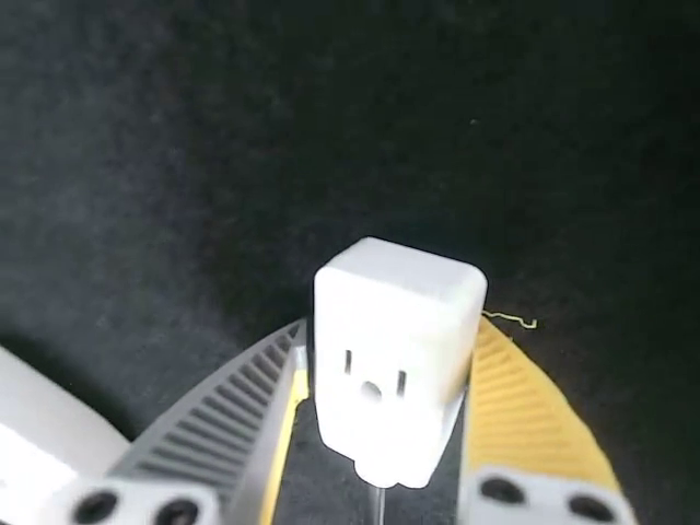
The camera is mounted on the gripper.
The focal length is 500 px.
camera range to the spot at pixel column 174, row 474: 3.1 inches.
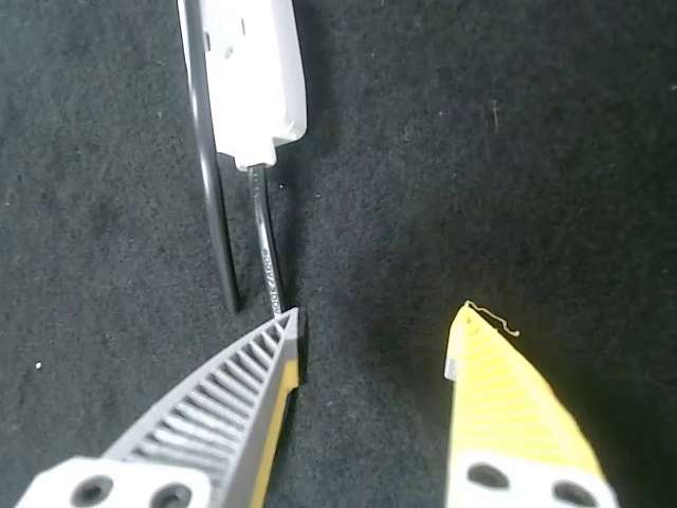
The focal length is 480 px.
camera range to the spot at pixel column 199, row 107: 5.3 inches.
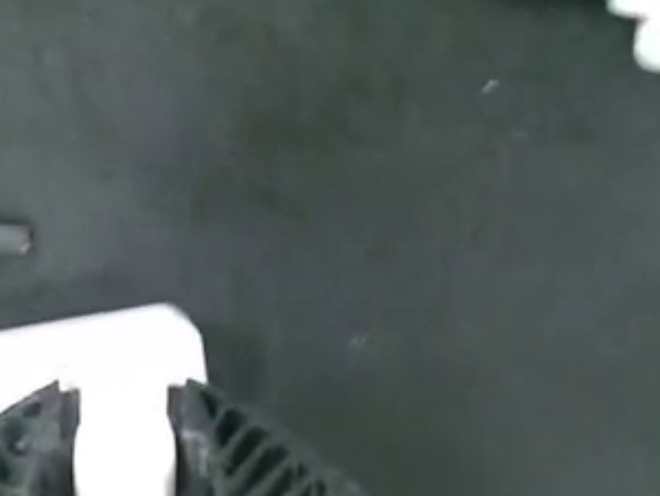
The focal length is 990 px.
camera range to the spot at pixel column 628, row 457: 7.8 inches.
